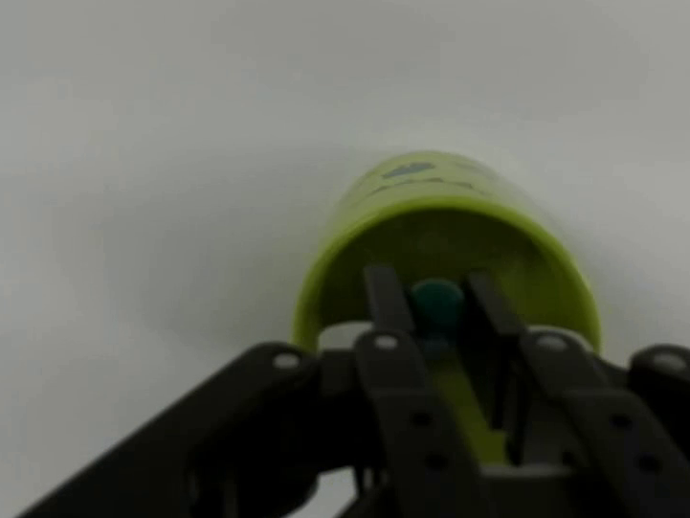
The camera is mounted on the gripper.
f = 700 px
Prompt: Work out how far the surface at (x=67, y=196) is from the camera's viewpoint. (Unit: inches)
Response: 11.4 in

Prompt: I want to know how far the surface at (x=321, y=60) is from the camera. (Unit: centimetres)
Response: 26.4 cm

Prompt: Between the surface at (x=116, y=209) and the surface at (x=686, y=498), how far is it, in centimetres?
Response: 25.0 cm

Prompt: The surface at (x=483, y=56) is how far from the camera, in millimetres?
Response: 260 mm

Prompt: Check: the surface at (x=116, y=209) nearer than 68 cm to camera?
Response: yes

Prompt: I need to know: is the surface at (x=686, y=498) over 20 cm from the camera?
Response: no

